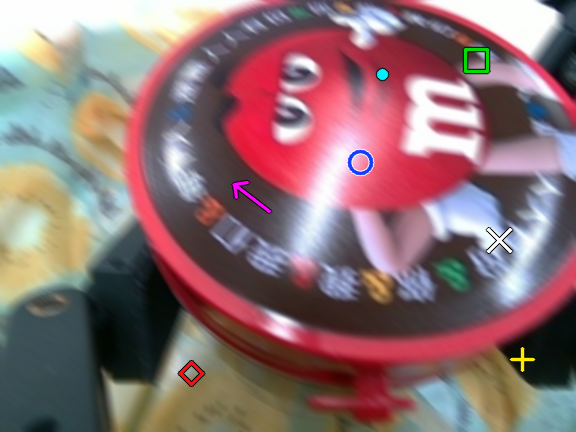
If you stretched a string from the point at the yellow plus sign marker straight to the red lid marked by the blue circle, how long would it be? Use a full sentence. Taking depth into account, the point at the yellow plus sign marker and the red lid marked by the blue circle are 5.4cm apart.
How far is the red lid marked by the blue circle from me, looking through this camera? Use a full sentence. From the viewpoint of this photo, the red lid marked by the blue circle is 6.4cm away.
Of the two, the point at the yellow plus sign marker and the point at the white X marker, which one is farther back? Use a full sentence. Of the point at the yellow plus sign marker and the point at the white X marker, the one farther from the camera is the point at the yellow plus sign marker.
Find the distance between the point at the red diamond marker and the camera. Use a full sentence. Seen from the camera, the point at the red diamond marker lies at a depth of 13.3cm.
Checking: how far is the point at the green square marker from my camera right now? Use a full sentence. Looking through the camera, the point at the green square marker is about 7.7cm away.
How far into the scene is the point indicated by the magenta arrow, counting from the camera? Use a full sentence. The point indicated by the magenta arrow appears at a camera distance of 6.1cm.
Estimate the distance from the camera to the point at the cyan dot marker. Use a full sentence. The camera is separated from the point at the cyan dot marker by 7.4cm.
